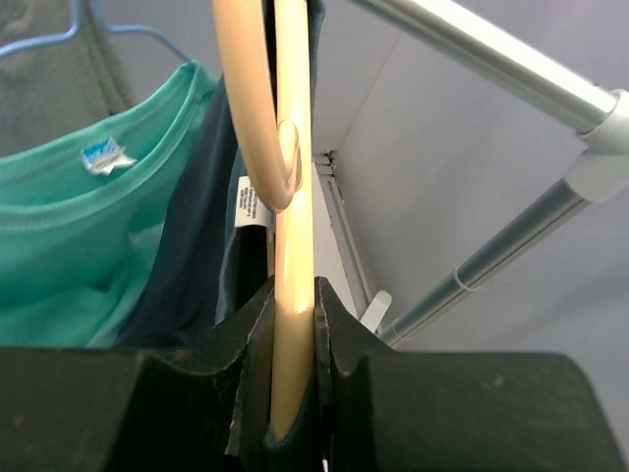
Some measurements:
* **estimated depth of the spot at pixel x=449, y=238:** 0.56 meters
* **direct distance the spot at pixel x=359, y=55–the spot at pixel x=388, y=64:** 0.06 meters
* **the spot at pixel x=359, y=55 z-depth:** 0.68 meters
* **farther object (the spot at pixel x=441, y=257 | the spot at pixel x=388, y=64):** the spot at pixel x=388, y=64
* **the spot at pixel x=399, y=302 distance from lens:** 0.67 meters
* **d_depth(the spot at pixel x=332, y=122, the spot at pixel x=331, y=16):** 0.20 meters
